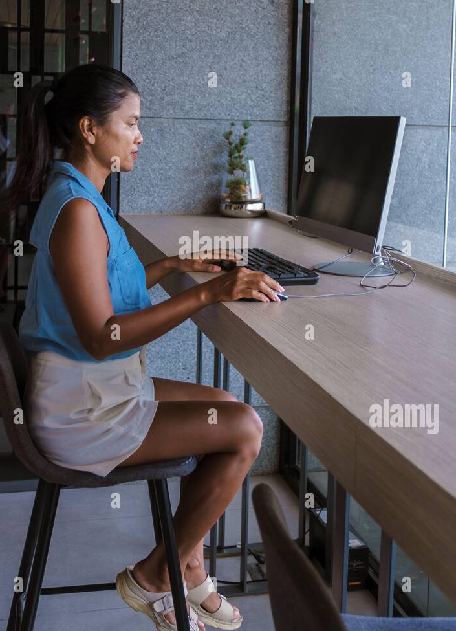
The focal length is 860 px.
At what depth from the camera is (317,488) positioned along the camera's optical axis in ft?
10.5

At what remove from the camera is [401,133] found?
2003mm

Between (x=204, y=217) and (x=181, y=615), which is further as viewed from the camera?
(x=204, y=217)

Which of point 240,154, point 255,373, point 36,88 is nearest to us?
point 255,373

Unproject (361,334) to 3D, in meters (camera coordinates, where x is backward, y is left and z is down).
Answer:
(-1.52, -0.24, 0.03)

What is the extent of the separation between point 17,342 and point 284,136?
1875mm

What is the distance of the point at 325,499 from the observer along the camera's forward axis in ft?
10.4

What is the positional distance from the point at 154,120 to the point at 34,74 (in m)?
0.48

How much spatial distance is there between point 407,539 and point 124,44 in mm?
2683

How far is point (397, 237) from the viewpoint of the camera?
264 cm

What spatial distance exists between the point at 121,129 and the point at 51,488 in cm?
84

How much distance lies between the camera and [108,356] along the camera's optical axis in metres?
1.79

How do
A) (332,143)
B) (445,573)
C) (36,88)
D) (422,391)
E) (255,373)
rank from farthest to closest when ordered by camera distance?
(332,143) > (36,88) > (255,373) > (422,391) > (445,573)

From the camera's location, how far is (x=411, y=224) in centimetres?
258

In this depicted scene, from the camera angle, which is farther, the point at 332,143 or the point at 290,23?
the point at 290,23

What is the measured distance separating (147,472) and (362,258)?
38.9 inches

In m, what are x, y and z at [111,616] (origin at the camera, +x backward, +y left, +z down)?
(-2.49, 0.33, 0.86)

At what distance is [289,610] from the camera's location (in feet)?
2.28

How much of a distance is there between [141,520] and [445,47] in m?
1.88

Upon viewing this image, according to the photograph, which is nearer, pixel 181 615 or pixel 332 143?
pixel 181 615

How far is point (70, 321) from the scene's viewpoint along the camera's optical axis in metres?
1.82

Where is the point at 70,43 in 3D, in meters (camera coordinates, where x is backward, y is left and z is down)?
(-3.18, 0.59, -1.02)

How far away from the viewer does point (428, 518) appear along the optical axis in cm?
86
